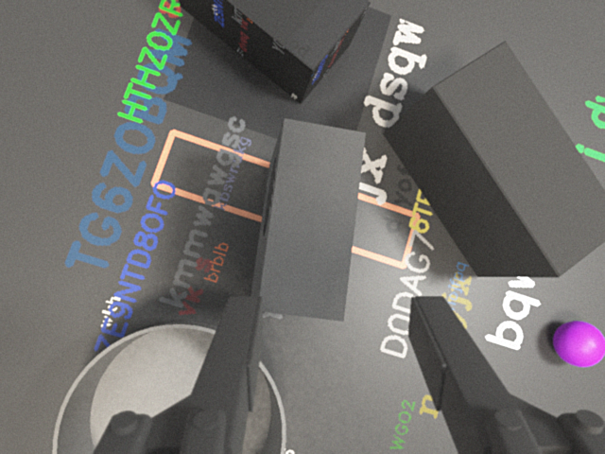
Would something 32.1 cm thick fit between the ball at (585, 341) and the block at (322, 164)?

No.

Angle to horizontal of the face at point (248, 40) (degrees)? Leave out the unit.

90

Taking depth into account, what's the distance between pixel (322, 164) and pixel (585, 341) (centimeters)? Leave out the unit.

20.6

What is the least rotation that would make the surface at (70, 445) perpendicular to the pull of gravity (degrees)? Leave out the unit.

87

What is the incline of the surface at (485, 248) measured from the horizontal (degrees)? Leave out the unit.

90

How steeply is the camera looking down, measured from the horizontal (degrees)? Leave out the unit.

80

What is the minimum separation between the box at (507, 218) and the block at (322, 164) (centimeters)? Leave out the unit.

4.6

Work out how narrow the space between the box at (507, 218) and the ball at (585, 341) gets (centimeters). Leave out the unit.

5.5

